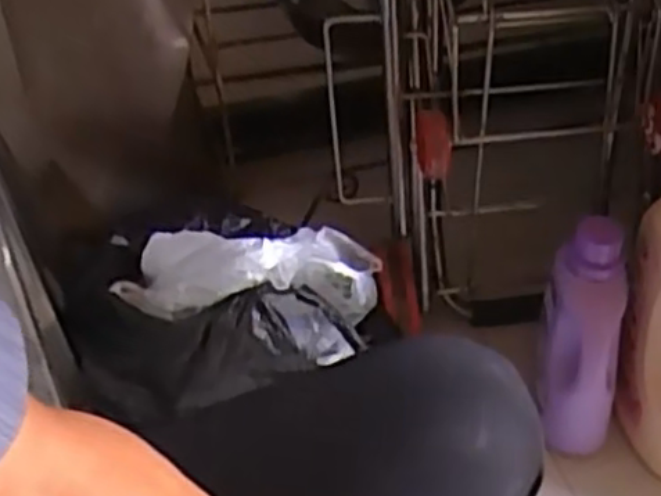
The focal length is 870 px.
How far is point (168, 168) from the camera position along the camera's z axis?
99.7cm

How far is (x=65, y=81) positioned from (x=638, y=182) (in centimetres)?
63.6

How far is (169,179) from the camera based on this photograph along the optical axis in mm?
1007

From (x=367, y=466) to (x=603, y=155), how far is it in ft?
2.65

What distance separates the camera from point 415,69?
929mm

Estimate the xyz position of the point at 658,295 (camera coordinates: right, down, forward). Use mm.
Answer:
(313, 46, 794)

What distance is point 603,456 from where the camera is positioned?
0.94 m

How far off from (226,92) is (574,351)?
587mm

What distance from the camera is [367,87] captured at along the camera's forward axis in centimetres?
128.4

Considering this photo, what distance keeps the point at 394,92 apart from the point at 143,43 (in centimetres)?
25.9

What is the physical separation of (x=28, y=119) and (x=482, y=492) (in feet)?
2.55

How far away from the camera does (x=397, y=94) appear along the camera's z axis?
91.2cm

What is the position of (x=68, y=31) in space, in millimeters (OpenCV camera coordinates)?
(-262, -224, 960)

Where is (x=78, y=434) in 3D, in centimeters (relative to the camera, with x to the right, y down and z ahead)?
(-10.1, 7.7, 38.6)

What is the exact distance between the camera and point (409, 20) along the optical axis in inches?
34.51

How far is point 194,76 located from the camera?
1220mm

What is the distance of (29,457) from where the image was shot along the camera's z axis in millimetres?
357
